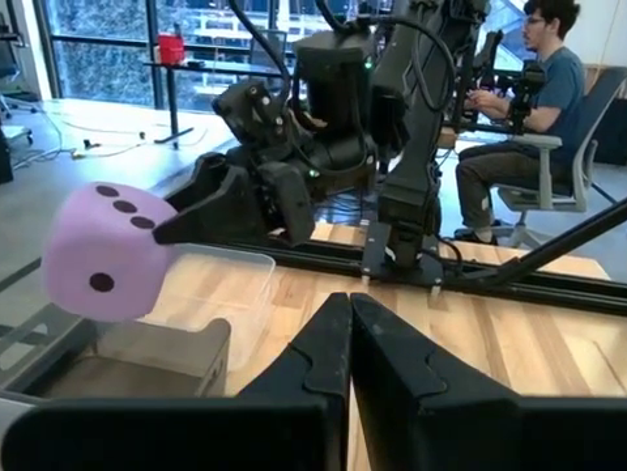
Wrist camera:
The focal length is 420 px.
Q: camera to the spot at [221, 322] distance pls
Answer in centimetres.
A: Roughly 43.0cm.
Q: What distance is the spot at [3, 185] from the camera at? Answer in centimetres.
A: Roughly 324.0cm.
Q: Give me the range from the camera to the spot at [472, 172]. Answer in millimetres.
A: Roughly 2270mm.
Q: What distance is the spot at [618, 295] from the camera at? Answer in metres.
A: Roughly 0.642m.
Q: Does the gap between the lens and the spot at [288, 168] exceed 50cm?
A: Nope.
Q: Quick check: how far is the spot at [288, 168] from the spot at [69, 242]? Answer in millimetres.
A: Roughly 150mm.
